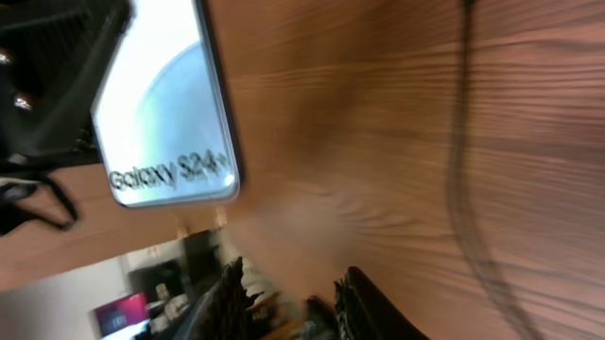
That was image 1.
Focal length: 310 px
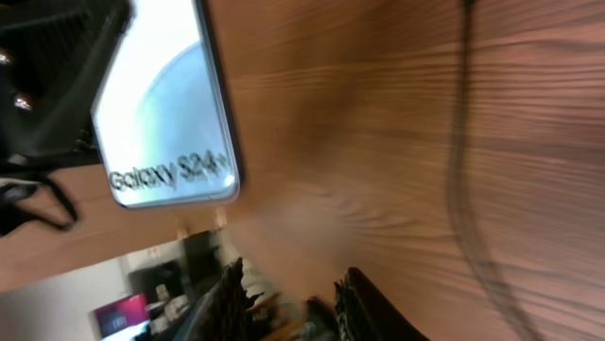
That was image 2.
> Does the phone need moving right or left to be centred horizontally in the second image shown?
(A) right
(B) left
(A)
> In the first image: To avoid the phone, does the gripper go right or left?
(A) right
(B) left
(A)
